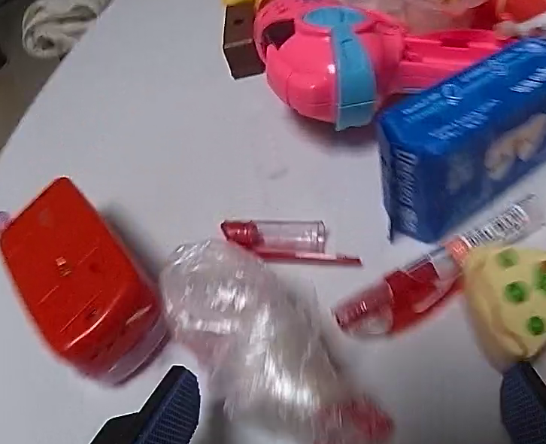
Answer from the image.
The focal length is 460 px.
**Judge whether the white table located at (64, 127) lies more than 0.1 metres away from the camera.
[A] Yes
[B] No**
[A]

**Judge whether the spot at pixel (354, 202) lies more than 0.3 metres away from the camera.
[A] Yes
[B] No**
[B]

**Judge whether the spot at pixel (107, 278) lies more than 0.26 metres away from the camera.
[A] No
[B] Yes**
[A]

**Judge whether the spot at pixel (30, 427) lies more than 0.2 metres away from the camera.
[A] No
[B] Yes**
[A]

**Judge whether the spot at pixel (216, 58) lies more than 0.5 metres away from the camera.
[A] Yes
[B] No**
[B]

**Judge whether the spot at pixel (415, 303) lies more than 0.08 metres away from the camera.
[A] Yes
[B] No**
[A]

